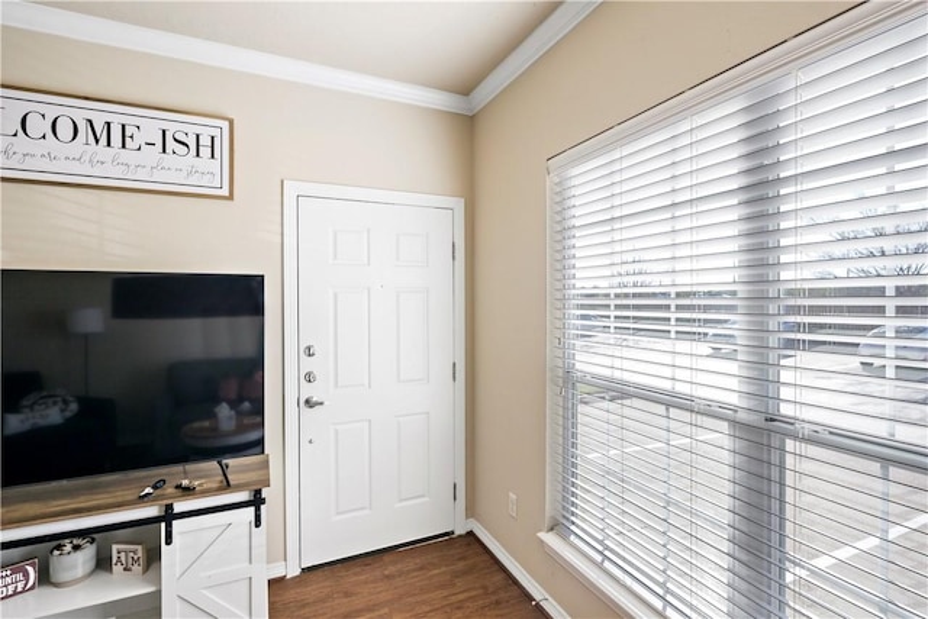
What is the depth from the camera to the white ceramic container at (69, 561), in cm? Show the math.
Edge pixels: (72, 538), (72, 584)
Physical size parallel to the image plane ≈ 18.0 cm
Apparent size = 584 - 538 = 46 px
Focal length ≈ 440 px
Distance = focal length * physical size / apparent size = 440 * 18.0 / 46 = 172.2 cm
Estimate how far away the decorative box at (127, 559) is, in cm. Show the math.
Edge pixels: (111, 559), (147, 559)
Physical size parallel to the image plane ≈ 14.6 cm
Apparent size = 147 - 111 = 36 px
Distance = focal length * physical size / apparent size = 440 * 14.6 / 36 = 178.4 cm
